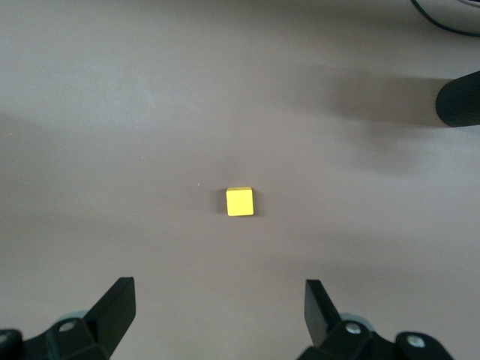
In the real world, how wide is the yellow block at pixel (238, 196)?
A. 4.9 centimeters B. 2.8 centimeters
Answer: A. 4.9 centimeters
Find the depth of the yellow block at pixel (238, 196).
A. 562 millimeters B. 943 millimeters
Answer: A. 562 millimeters
